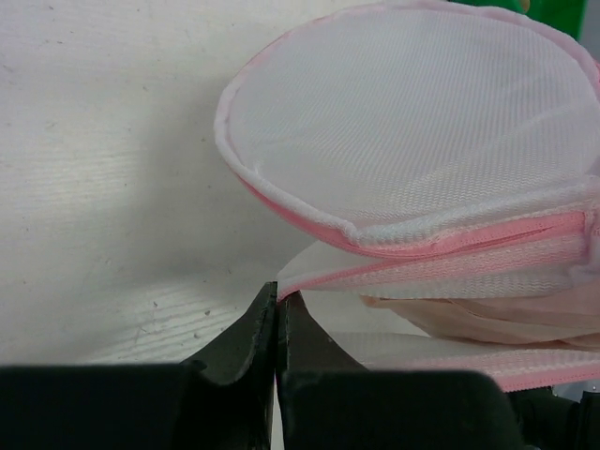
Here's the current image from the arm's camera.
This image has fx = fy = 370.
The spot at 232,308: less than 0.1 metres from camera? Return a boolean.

False

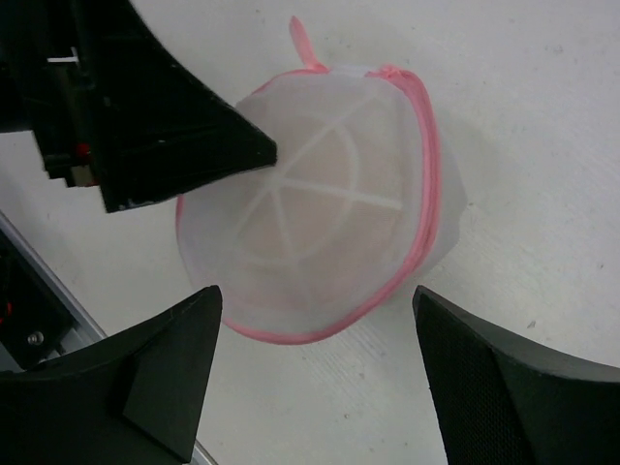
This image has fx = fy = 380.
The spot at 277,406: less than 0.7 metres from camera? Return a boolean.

True

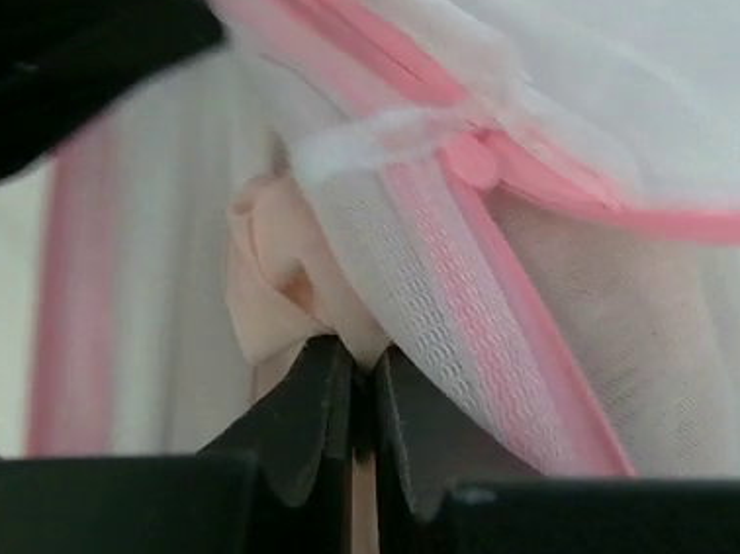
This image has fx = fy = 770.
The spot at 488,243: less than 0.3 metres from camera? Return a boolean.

True

